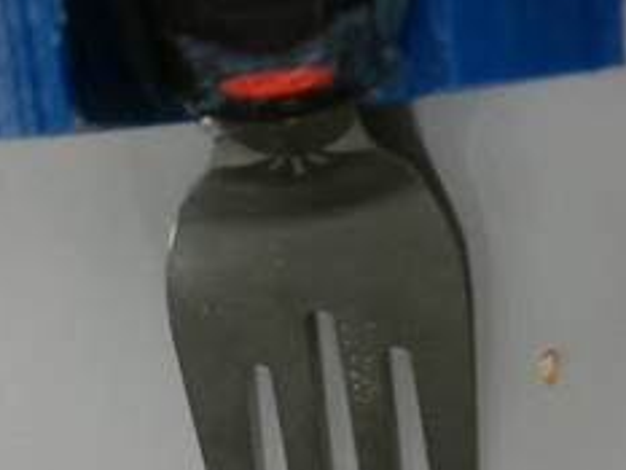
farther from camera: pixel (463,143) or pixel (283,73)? Pixel (463,143).
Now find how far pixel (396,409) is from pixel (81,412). 4.9 cm.
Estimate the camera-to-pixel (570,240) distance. 11.8 cm.
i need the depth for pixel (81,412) 12.8 cm.
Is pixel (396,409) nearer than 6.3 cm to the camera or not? No.
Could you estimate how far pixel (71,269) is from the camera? 11.7 cm.
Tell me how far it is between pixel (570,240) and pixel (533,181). 1.1 cm.
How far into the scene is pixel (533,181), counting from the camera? 11.4 cm.
